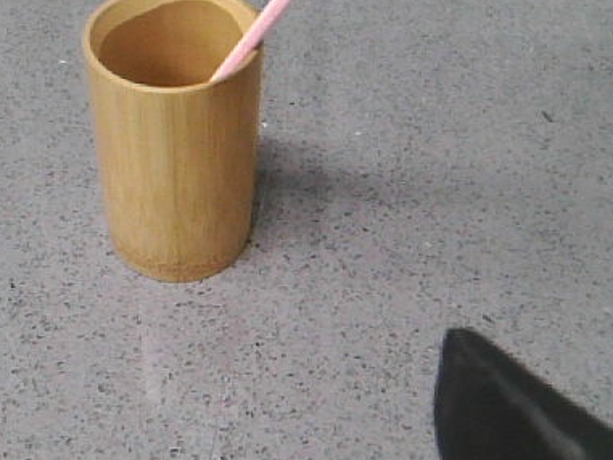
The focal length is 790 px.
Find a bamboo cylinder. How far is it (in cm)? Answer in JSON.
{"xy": [174, 134], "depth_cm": 33.3}
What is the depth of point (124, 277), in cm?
41.3
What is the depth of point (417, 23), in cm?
58.5
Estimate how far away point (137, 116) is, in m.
0.33
